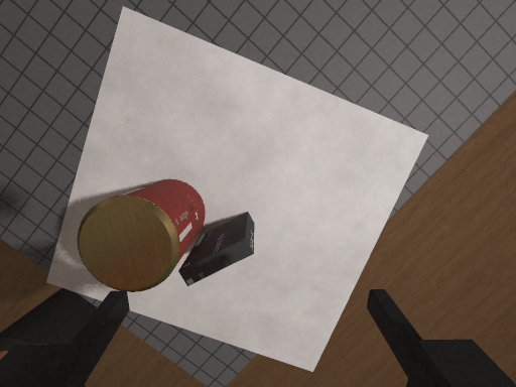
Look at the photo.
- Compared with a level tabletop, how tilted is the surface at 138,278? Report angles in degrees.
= 0
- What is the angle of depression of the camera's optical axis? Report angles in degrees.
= 80
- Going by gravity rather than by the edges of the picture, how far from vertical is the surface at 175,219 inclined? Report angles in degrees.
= 1
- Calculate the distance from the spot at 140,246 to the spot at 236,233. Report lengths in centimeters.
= 8.0
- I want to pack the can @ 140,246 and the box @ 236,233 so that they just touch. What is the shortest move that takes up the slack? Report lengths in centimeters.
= 0.4
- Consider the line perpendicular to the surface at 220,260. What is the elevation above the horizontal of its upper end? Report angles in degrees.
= 90
